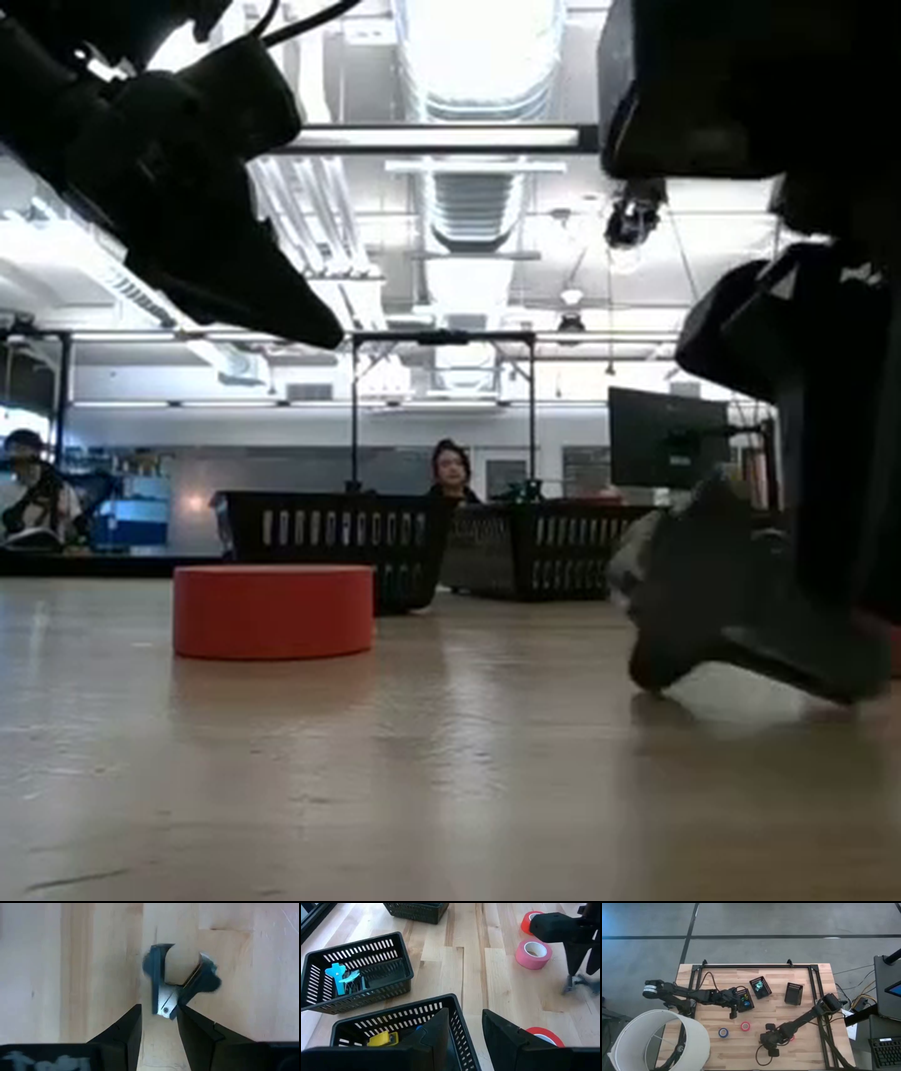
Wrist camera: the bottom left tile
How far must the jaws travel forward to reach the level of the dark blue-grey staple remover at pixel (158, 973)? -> 2.7cm
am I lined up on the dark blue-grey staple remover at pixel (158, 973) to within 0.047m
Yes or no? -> Yes
